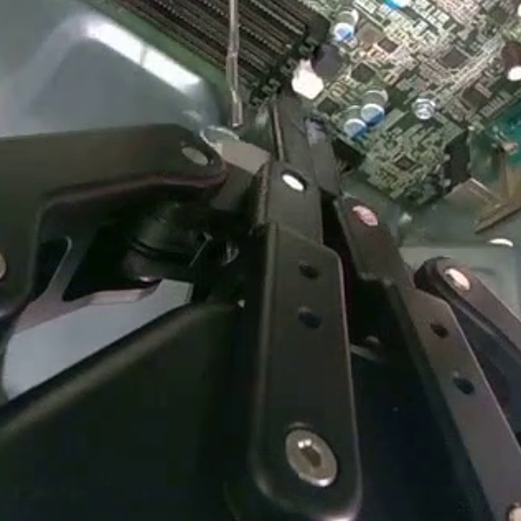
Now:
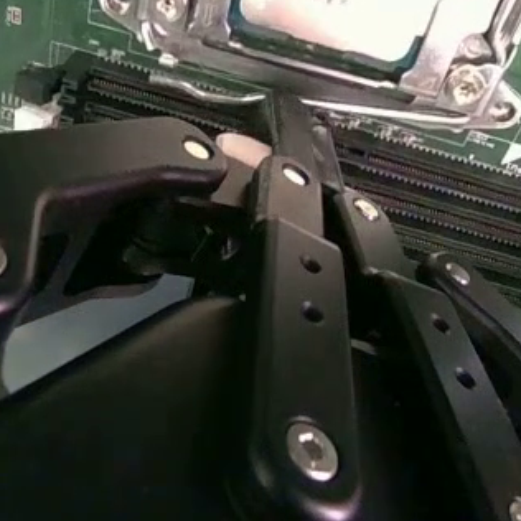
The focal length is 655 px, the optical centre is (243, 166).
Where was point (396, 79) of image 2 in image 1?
out of view
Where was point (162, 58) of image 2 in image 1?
out of view
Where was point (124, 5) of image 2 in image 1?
out of view
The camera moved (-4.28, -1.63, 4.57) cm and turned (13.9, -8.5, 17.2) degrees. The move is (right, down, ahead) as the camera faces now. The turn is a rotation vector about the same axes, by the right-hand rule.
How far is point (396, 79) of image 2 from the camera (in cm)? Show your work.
Same point in image 1: out of view, so can't triangulate
Depth by eye ≈ 15.1 cm
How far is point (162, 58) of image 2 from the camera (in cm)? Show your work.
Same point in image 1: out of view, so can't triangulate
Depth by eye ≈ 15.6 cm
